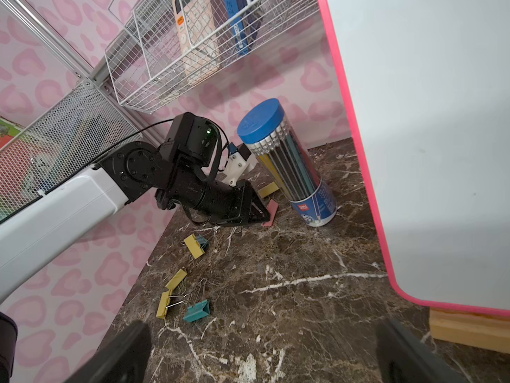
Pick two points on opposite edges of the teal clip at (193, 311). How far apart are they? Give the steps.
True size ≈ 5.5 cm
Opposite edges: (183, 316), (209, 306)
Size in the image = √((209 − 183)² + (316 − 306)²) = 28 px
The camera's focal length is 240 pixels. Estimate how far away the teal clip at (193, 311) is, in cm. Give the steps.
Distance = focal length × true size / size in the image = 240 × 5.5 / 28 = 47.1 cm
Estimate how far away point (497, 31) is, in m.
0.126
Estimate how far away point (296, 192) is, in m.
0.362
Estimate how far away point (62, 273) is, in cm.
59.9
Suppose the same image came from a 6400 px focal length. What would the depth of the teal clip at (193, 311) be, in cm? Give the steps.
Distance = focal length × true size / size in the image = 6400 × 5.5 / 28 = 1257.1 cm
